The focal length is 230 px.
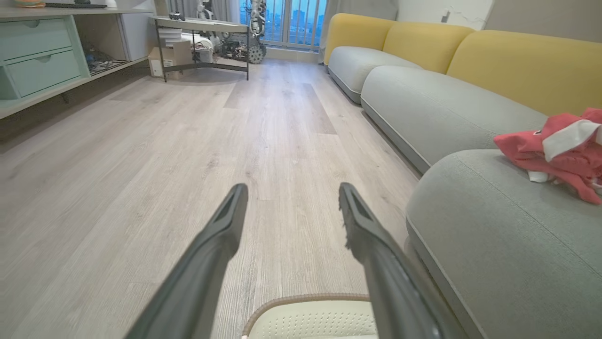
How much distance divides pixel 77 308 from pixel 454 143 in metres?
1.188

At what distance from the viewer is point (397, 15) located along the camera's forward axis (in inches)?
118.93

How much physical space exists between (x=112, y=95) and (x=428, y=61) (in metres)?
2.392

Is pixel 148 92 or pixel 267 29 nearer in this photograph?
pixel 148 92

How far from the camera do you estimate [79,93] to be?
5.029 ft

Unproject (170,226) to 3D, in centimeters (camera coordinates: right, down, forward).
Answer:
(-38.8, 19.8, 69.5)

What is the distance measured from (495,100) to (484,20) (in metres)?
1.184

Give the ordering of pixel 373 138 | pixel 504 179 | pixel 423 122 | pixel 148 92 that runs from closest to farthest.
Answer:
pixel 504 179 < pixel 423 122 < pixel 373 138 < pixel 148 92

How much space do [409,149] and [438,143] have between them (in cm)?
19.6

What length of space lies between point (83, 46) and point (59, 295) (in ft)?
5.956

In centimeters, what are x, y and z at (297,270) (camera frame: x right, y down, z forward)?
(-0.3, 29.5, 62.2)

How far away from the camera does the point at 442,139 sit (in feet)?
2.933

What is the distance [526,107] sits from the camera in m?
1.008

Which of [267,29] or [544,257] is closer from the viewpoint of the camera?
[544,257]

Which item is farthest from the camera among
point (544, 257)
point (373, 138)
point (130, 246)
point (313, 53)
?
point (313, 53)

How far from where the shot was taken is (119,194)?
2.585 feet

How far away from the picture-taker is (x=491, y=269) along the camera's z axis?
0.410 m

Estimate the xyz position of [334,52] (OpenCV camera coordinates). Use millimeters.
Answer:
(402, -1239, 2585)

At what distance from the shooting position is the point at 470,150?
0.575 metres

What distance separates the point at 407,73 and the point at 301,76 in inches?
58.60

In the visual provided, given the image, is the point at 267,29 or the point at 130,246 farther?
the point at 267,29

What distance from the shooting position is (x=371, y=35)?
263.5 centimetres

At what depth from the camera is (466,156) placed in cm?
55.3
